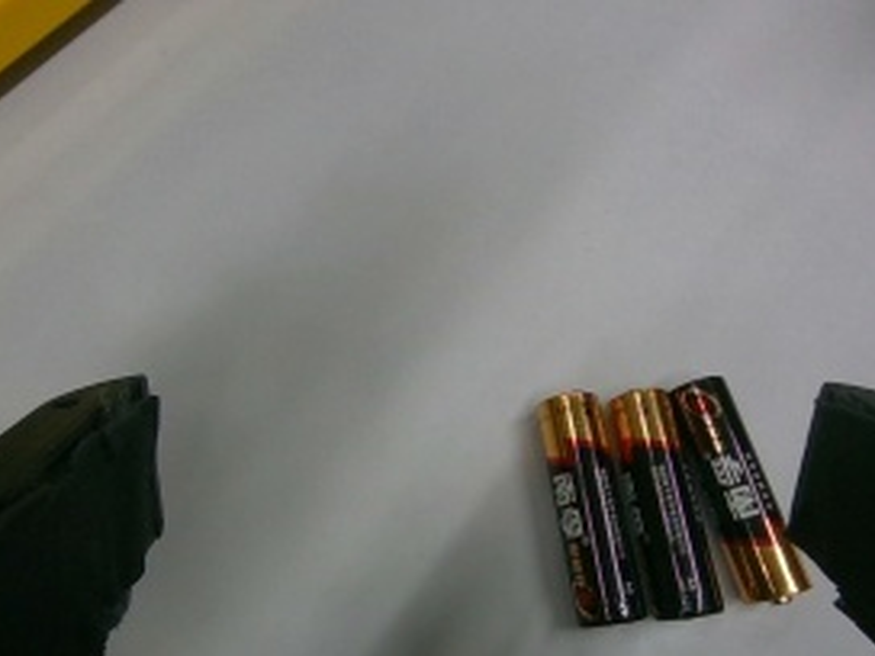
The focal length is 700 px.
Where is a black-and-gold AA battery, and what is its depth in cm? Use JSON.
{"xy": [764, 561], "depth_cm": 14.3}
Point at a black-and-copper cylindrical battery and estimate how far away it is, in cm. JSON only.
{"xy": [603, 570], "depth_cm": 14.2}
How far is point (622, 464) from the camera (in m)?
0.152
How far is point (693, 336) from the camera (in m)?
0.175
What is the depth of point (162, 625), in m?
0.145
